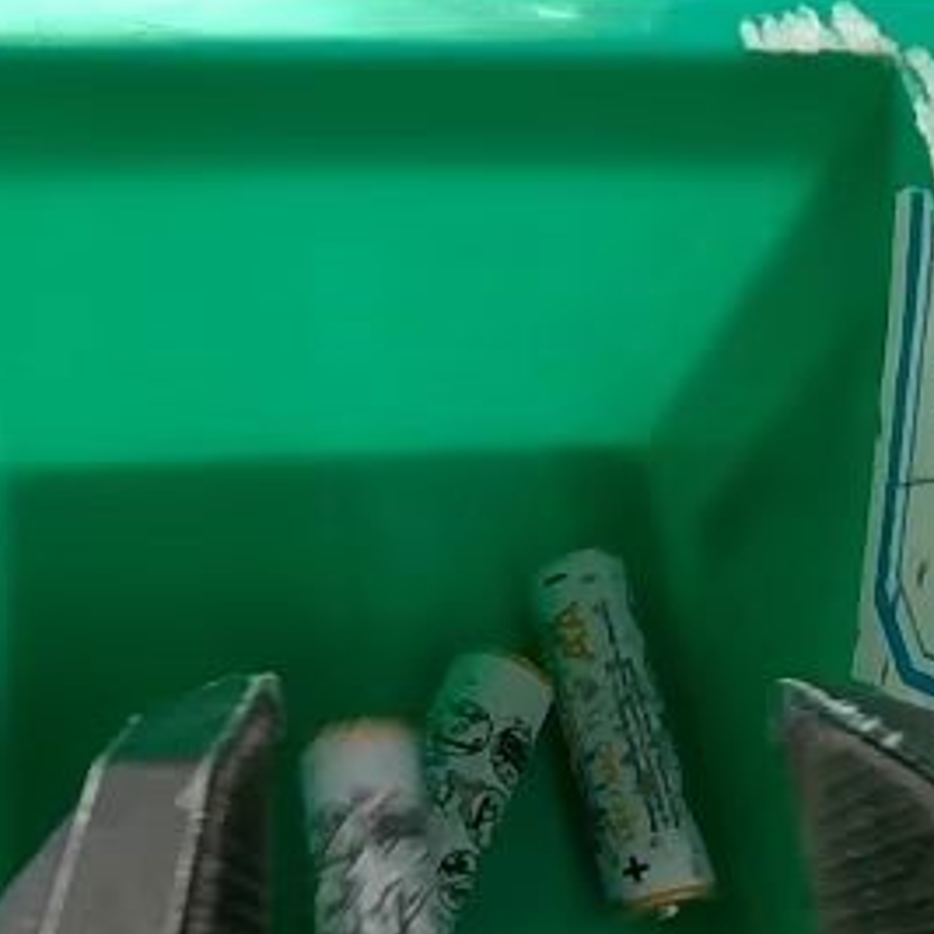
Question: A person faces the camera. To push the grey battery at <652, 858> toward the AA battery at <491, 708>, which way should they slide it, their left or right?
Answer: Right.

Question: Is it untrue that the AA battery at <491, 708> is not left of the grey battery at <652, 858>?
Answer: Yes.

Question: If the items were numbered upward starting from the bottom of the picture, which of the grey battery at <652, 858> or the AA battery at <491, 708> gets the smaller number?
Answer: The grey battery.

